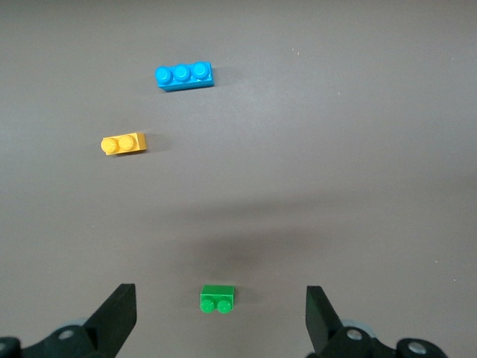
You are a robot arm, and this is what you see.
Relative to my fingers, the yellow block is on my left.
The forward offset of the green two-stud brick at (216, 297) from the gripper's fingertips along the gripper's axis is 361 millimeters.
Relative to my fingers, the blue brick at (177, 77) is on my left.
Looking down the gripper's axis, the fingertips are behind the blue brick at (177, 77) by 335 millimeters.
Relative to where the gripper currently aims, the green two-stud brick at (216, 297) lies 36 millimeters left and 187 millimeters down.
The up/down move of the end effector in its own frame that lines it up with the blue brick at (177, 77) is 208 millimeters up.
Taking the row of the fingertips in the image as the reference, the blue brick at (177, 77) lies above it.
